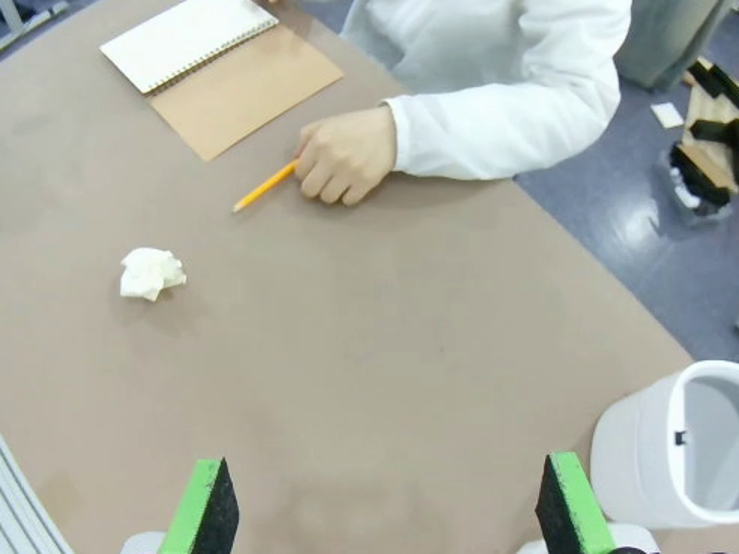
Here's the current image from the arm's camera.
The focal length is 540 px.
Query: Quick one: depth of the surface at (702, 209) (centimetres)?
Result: 165.0cm.
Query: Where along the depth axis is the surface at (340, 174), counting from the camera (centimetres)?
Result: 52.8cm.
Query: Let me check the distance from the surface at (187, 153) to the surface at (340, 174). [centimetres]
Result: 18.9cm.
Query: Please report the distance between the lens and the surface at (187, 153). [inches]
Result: 22.9in.
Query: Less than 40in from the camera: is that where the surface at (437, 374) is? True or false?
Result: True.
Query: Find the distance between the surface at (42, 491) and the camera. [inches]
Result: 16.5in.
